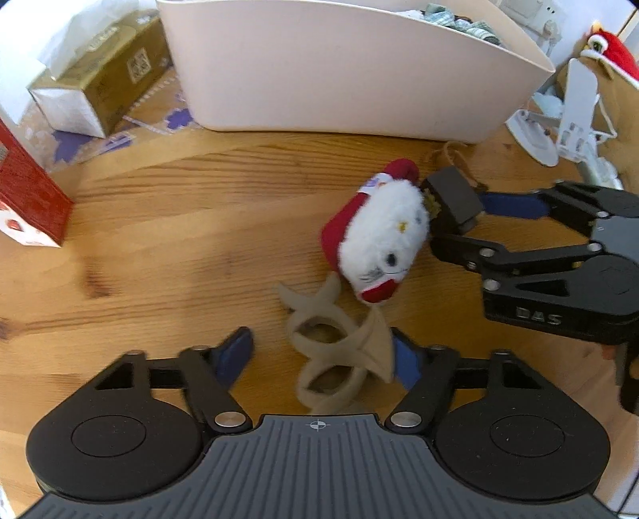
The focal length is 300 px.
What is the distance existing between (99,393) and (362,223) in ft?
0.443

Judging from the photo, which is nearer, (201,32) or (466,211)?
(201,32)

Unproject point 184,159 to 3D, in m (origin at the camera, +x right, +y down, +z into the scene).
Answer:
(-0.099, -0.078, 0.200)

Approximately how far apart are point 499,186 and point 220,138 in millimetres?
254

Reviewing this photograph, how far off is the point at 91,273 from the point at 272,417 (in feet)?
0.570

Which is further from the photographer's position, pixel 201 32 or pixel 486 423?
pixel 201 32

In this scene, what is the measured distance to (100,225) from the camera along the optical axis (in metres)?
0.173

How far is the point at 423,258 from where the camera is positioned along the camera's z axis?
20.4 cm

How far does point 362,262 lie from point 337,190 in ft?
0.269

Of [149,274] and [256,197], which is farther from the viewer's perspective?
[256,197]

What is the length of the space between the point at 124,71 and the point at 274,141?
0.152m

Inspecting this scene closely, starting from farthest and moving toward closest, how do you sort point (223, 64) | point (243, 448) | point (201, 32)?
point (223, 64) > point (201, 32) > point (243, 448)

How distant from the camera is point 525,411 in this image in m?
0.055

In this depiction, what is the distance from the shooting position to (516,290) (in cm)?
12.1

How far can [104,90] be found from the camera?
0.163 meters

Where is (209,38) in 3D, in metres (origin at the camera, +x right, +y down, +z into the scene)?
(-0.055, -0.116, 0.116)

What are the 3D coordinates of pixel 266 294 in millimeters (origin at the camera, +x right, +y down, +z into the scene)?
(-30, 18, 179)

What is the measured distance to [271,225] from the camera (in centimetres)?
19.4

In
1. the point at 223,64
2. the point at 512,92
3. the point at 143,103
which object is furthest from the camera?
the point at 143,103

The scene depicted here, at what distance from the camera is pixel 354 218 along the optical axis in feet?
0.520

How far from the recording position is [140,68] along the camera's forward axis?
0.194 metres

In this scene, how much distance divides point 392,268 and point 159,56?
283 mm

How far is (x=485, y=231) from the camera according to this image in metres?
0.224
